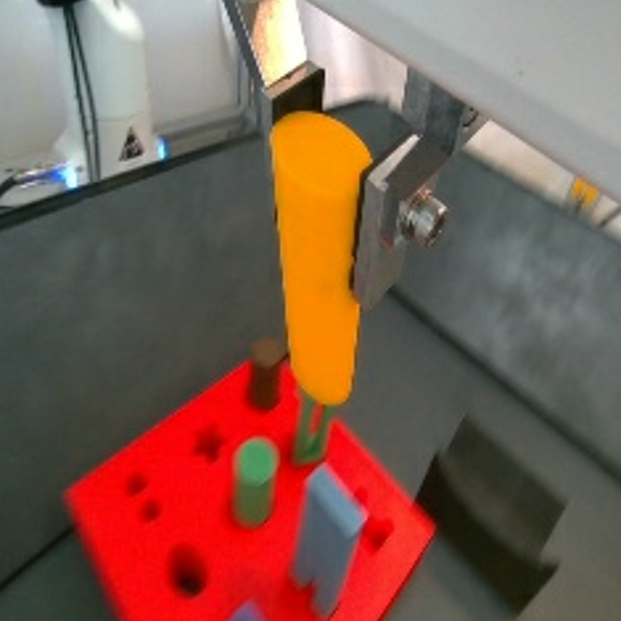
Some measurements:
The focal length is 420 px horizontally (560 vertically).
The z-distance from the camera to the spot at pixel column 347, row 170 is 11.9 cm.
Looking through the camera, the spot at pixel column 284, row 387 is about 45.0 cm away.
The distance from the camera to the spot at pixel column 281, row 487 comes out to 37.7 cm.
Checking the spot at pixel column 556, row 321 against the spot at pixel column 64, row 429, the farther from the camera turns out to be the spot at pixel column 556, row 321.
